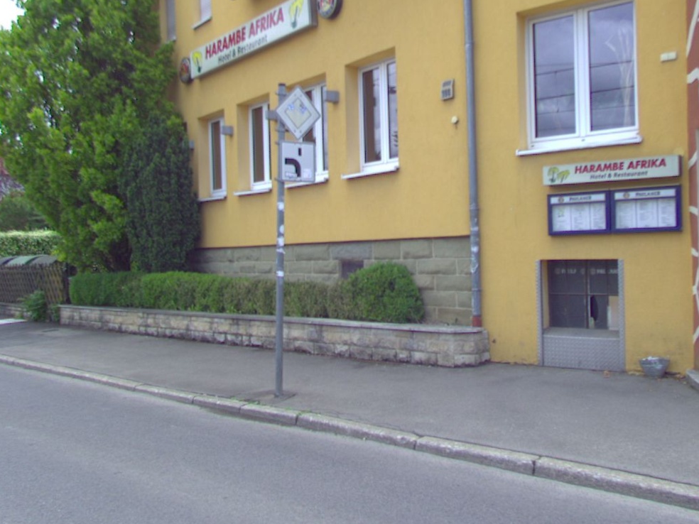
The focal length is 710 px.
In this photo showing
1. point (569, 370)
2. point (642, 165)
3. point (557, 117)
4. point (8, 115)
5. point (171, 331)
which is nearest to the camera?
point (642, 165)

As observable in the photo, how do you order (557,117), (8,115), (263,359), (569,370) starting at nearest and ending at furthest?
(569,370), (557,117), (263,359), (8,115)

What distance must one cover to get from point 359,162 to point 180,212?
4.61 metres

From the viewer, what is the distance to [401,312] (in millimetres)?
9106

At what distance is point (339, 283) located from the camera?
32.8ft

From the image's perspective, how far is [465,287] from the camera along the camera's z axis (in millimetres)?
8751

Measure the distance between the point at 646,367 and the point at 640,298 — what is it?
2.28 feet

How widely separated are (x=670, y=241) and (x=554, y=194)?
130cm

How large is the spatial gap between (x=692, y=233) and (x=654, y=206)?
0.45 meters

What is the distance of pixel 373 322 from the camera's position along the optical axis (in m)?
9.24

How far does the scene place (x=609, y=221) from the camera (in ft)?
24.8

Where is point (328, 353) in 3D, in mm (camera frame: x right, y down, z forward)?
(-287, 1216, 9653)

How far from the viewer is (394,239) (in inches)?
383

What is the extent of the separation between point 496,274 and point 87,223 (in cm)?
887

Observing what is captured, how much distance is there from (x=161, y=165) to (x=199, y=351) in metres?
4.15

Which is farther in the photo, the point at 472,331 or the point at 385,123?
the point at 385,123

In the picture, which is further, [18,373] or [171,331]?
[171,331]

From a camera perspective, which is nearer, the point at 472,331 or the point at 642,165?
the point at 642,165

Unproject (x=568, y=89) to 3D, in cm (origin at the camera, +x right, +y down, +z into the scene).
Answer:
(253, -194, 815)

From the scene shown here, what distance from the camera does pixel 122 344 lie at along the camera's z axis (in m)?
11.9

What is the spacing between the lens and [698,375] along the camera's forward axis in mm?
6898

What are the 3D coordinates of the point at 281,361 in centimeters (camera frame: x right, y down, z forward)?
(-90, 128, 945)

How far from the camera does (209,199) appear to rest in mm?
13665
